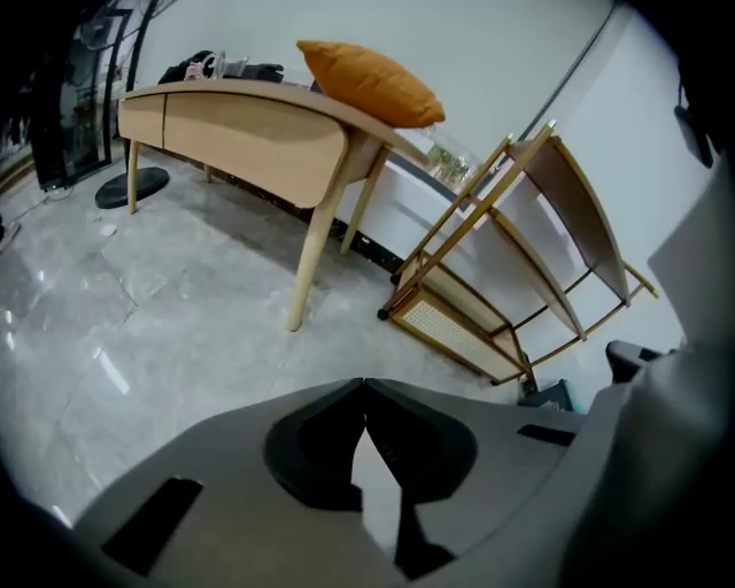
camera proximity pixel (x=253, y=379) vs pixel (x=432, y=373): pixel (x=253, y=379)
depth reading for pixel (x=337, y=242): 77.0 cm
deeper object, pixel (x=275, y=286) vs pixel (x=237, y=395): pixel (x=275, y=286)
